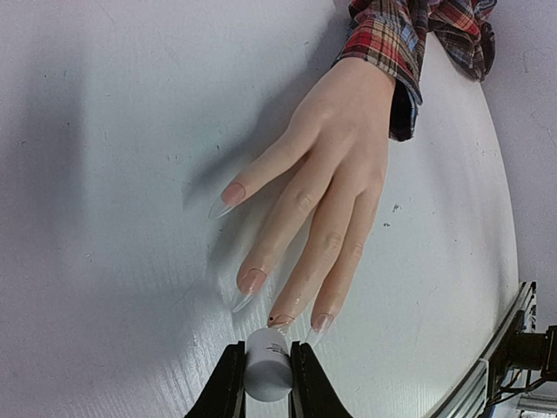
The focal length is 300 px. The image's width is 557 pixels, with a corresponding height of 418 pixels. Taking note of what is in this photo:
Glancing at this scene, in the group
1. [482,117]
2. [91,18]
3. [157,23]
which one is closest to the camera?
[91,18]

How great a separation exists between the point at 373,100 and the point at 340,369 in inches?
6.99

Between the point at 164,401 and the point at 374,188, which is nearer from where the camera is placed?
the point at 164,401

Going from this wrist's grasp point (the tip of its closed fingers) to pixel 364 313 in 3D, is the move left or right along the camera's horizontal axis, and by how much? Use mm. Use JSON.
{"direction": "right", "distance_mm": 66}

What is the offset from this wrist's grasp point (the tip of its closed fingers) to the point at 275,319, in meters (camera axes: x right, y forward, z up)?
(0.002, 0.035, -0.001)

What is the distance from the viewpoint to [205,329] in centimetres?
13.8

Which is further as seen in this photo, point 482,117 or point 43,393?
point 482,117

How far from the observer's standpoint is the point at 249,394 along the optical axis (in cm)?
6.3

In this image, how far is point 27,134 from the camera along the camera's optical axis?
4.16 inches

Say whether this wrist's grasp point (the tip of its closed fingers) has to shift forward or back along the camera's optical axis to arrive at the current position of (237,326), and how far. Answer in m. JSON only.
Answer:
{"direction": "forward", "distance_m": 0.053}

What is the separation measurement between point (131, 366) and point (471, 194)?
40.0cm

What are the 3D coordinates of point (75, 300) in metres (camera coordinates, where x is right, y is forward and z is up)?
(-0.088, 0.108, -0.043)

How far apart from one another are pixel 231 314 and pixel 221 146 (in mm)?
90

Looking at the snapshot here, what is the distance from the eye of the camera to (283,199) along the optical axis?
0.446 feet

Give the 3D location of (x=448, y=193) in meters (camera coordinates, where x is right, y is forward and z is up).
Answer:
(0.196, 0.288, 0.011)

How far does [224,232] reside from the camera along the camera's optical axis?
5.97 inches

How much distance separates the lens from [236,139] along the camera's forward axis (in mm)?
164

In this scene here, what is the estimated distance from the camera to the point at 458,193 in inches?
11.97

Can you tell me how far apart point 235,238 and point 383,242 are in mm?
121

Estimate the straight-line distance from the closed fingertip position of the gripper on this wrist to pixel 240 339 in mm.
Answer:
58

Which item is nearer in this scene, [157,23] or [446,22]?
[157,23]

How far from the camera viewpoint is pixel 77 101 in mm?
121

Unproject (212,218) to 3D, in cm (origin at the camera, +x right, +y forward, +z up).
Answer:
(-3.0, 15.0, -0.7)

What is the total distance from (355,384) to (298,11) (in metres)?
0.295

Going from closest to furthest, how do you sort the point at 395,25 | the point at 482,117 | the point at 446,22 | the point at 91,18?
1. the point at 91,18
2. the point at 395,25
3. the point at 446,22
4. the point at 482,117

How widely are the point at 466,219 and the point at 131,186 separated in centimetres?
35.1

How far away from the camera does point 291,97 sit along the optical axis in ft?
0.624
